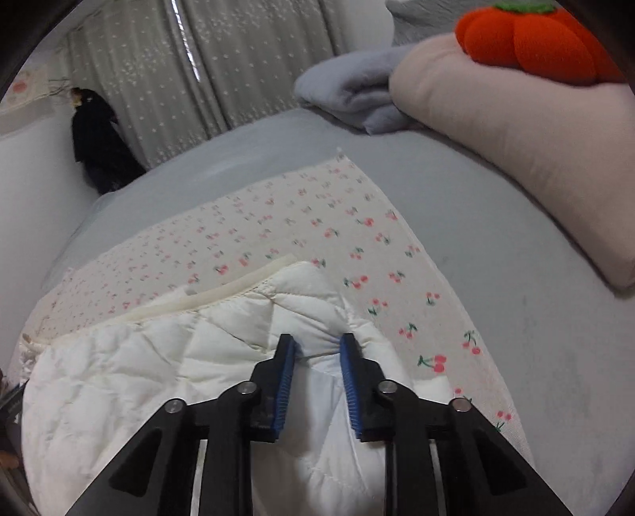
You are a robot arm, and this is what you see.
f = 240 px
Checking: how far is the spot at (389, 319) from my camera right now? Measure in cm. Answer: About 16.8cm
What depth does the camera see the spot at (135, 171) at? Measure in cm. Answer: About 161.7cm
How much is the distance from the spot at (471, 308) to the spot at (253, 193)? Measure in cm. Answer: About 34.4cm
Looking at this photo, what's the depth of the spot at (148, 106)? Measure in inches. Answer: About 52.1in
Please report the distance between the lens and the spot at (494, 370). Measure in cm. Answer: About 12.3cm
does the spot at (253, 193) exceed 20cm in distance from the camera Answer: Yep
